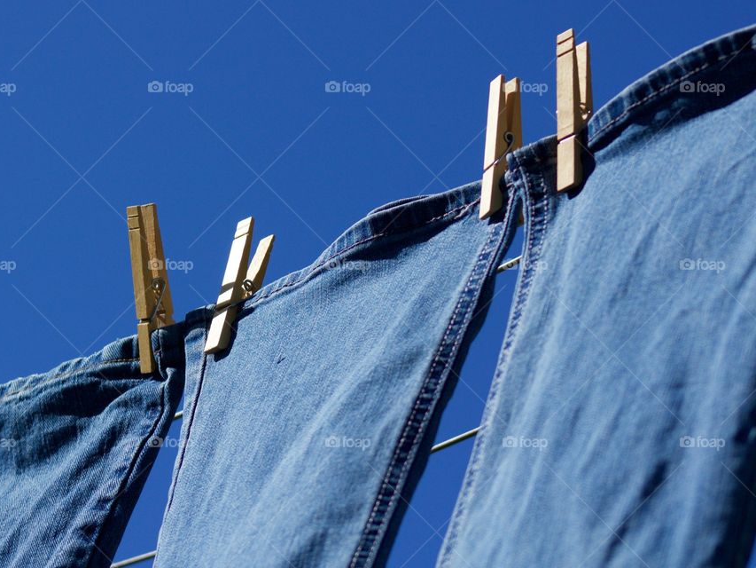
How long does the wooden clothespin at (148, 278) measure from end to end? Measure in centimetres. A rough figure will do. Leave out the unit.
8
